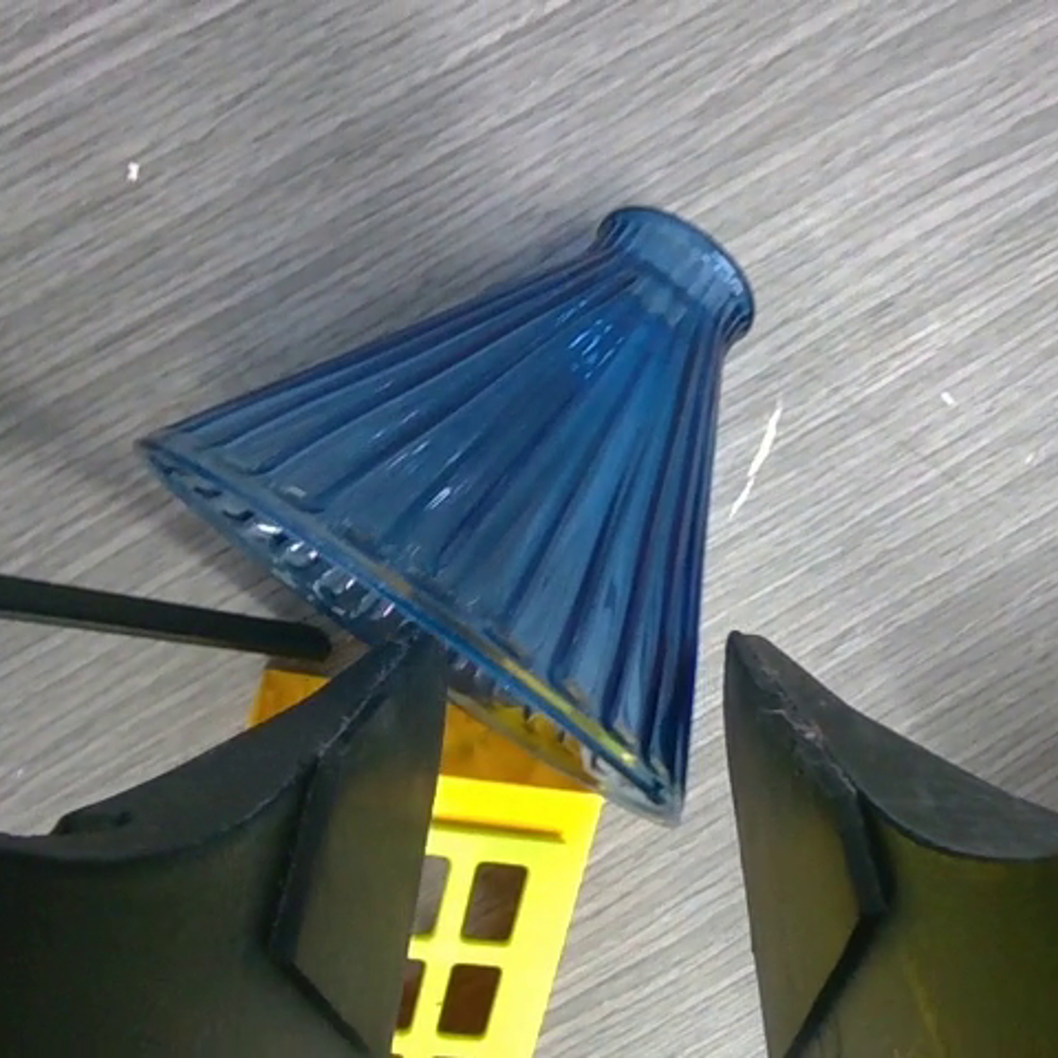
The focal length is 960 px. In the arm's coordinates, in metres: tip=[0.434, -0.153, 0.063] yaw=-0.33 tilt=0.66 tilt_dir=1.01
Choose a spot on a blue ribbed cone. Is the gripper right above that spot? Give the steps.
Blue ribbed cone: at (457, 479)
Going straight down, the gripper lands at: (581, 649)
Error right in the image ≈ -0.018 m
Error up in the image ≈ 0.031 m
Image right, in the arm's axes = (cos(yaw), sin(yaw)) = (cos(-0.33), sin(-0.33)) = (0.946, -0.324)
Image up, in the arm's axes = (-sin(yaw), cos(yaw)) = (0.324, 0.946)
Move = error right * image right + error up * image up = -0.018 * (0.946, -0.324) + 0.031 * (0.324, 0.946) = (-0.007, 0.035) m
Goal = tip + move = (0.434, -0.153) + (-0.007, 0.035) = (0.427, -0.118) m
Length of the move = sqrt((-0.007)^2 + 0.035^2) = 0.036 m
Lined up (within 0.02 m)? 0.036 >= 0.02, so no
